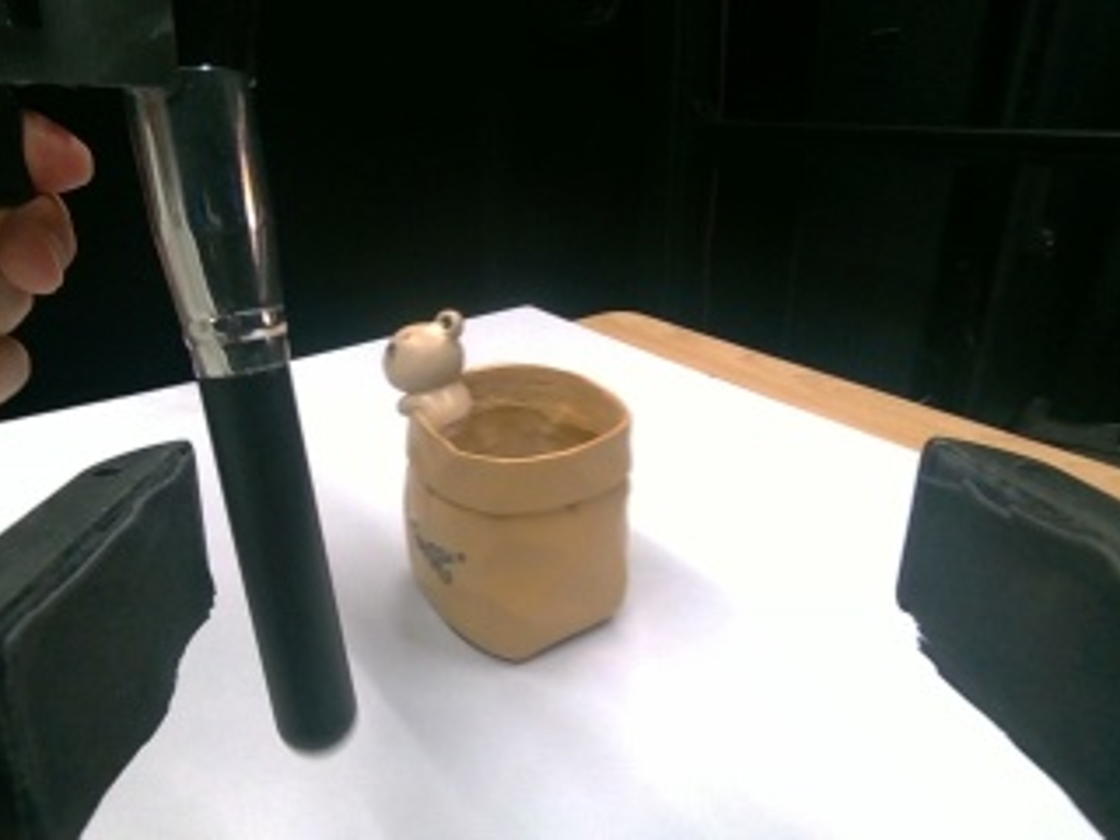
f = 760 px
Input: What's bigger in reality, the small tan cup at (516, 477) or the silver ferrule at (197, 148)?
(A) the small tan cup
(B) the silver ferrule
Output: A
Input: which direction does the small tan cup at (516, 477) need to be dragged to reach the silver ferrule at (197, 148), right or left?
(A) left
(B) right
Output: A
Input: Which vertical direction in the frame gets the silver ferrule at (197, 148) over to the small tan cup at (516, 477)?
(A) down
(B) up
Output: A
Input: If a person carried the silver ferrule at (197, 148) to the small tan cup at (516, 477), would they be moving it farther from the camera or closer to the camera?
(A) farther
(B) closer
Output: A
